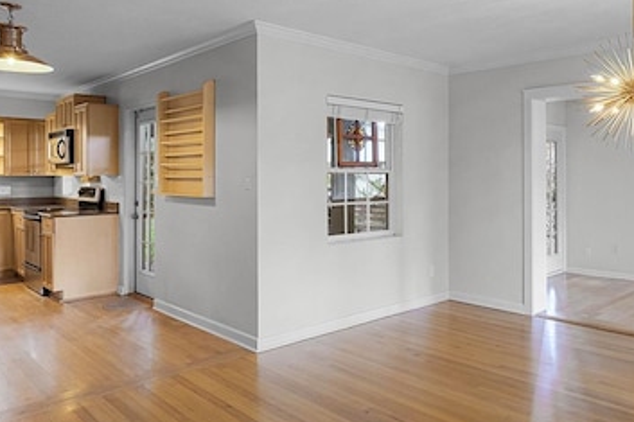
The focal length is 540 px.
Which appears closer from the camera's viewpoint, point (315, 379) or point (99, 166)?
point (315, 379)

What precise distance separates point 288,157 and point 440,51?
5.81 feet

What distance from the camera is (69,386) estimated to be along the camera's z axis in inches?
154

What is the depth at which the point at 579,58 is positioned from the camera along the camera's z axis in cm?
447

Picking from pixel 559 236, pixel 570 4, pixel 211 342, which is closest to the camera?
pixel 570 4

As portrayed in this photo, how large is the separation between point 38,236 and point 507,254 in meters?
5.28

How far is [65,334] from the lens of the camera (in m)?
5.14

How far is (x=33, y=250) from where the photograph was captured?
710 centimetres

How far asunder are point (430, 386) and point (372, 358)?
2.21ft

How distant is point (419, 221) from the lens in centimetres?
553

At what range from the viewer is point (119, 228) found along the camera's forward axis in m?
6.79

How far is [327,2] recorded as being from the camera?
3.56 m

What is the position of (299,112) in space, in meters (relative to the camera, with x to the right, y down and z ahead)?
(-0.13, -0.82, 4.50)

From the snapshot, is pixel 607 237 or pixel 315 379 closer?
pixel 315 379

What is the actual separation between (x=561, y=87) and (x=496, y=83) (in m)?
0.75

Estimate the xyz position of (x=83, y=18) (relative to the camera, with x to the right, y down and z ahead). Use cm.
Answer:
(-163, -139, 414)

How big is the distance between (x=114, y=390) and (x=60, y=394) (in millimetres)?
304

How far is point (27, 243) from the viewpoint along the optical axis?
24.0 ft

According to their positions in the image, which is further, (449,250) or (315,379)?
(449,250)

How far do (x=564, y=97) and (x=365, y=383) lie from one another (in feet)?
10.2

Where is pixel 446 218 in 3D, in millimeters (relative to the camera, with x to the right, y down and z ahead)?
(1424, 77, 5797)

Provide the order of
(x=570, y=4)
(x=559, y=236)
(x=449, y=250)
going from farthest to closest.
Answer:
(x=559, y=236), (x=449, y=250), (x=570, y=4)

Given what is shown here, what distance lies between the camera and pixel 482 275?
551 cm
